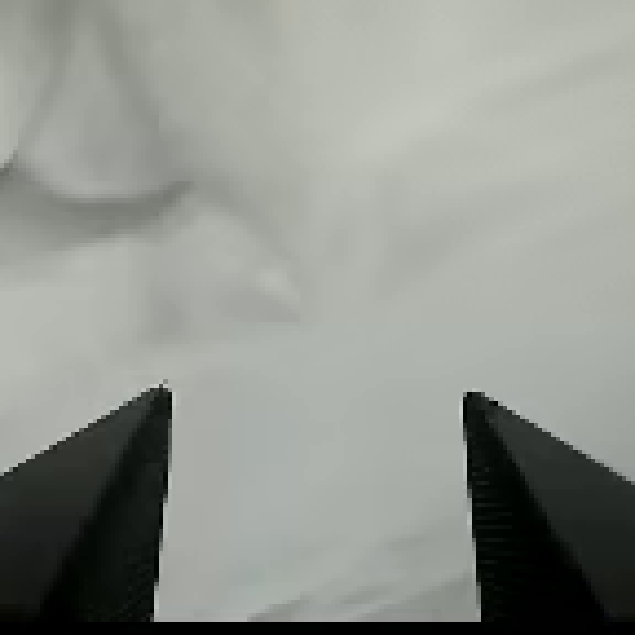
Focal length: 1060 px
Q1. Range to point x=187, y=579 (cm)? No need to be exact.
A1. Looks like 28 cm.

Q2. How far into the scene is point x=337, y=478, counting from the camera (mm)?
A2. 281 mm, roughly.

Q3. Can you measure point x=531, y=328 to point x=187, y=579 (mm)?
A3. I'd say 111 mm.

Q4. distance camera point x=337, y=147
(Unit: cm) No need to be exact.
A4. Looks like 21 cm.

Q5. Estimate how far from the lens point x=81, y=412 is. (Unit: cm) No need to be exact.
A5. Roughly 23 cm from the viewpoint.

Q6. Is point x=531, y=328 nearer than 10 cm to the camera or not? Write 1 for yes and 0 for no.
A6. 0

